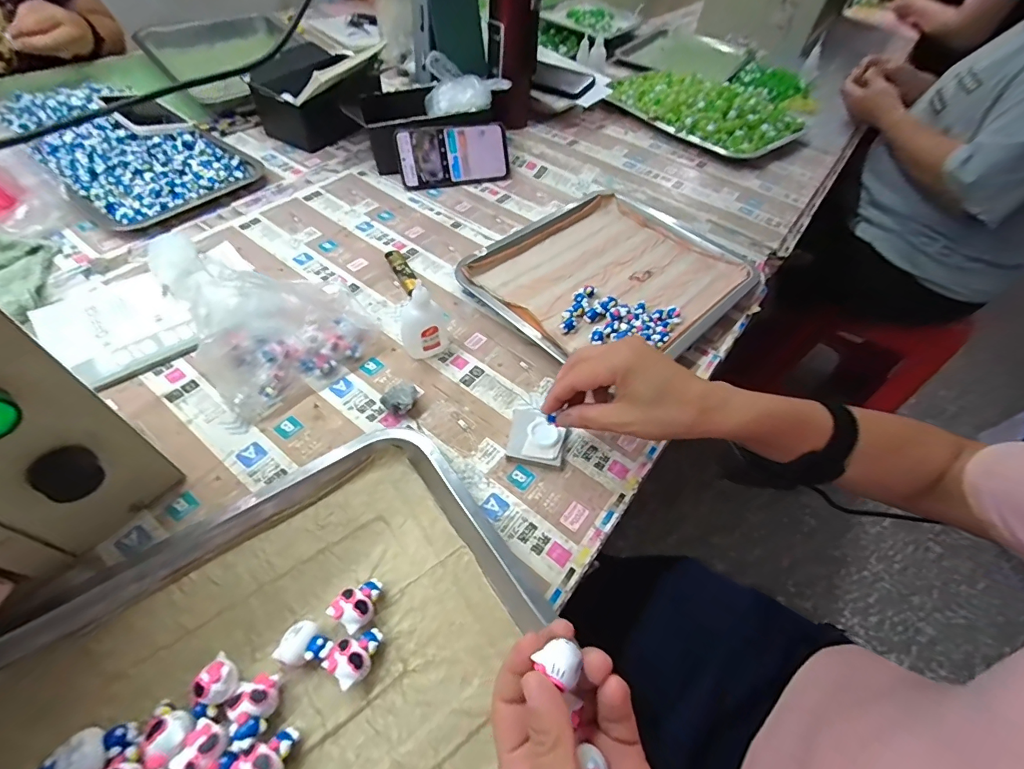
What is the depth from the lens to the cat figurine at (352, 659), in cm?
28.3
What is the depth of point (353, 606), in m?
0.291
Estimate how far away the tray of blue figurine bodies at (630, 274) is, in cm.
55.2
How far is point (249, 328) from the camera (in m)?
0.354
